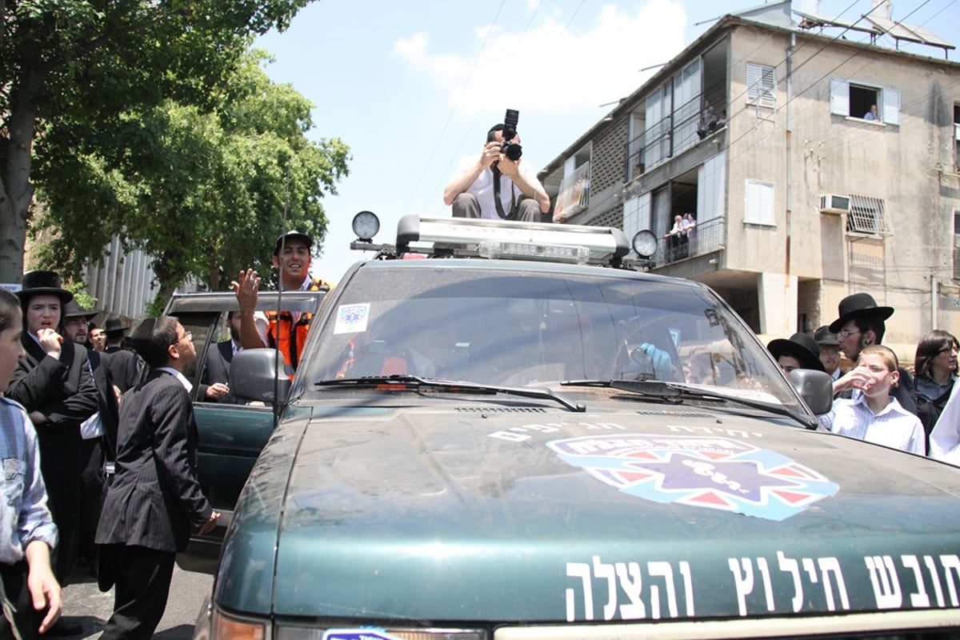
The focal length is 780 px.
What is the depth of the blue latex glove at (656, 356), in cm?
290.4
